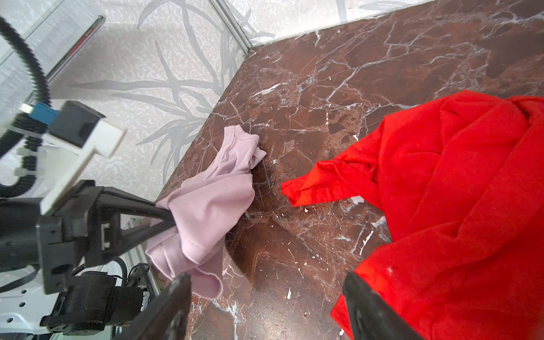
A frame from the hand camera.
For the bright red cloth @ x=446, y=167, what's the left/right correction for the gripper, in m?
0.194 m right
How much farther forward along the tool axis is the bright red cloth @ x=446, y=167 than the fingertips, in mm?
118 mm
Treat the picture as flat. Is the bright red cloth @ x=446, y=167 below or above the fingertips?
above
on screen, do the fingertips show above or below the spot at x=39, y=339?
above
